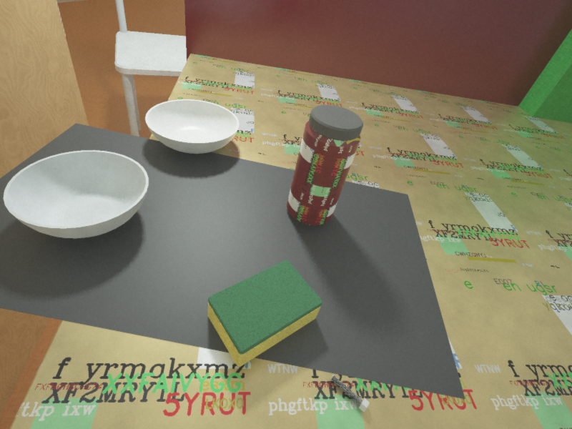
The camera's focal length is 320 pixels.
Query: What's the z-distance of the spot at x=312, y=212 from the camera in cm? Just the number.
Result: 43.1
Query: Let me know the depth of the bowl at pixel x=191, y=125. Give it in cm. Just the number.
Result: 58.5
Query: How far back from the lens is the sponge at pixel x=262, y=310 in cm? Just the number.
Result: 30.6
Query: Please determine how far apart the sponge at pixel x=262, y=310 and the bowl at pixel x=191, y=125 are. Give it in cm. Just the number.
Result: 40.7
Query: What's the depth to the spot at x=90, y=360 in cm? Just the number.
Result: 27.9
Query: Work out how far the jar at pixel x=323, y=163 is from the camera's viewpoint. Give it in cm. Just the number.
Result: 37.9
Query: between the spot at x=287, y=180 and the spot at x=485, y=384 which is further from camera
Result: spot at x=287, y=180
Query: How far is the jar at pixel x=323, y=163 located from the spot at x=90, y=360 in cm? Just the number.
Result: 30.3
